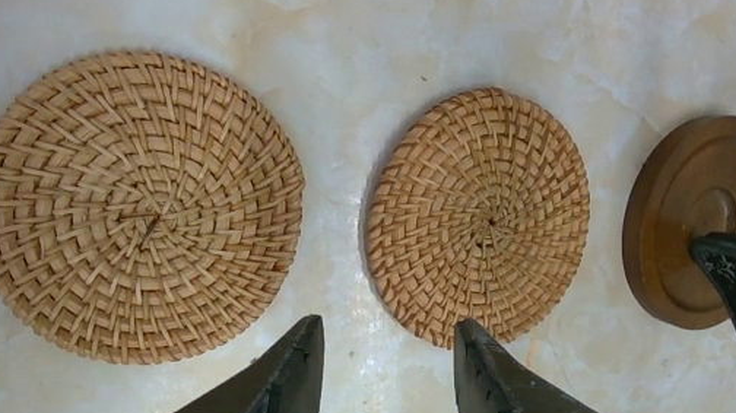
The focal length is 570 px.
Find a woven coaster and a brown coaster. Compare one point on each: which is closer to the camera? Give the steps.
Woven coaster: pixel (139, 183), depth ≈ 17.6 cm
Brown coaster: pixel (710, 178), depth ≈ 28.3 cm
Comparison: 17.6 < 28.3
Closer to the camera: woven coaster
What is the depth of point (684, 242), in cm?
28.4
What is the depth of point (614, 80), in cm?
25.4
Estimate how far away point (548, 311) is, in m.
0.258
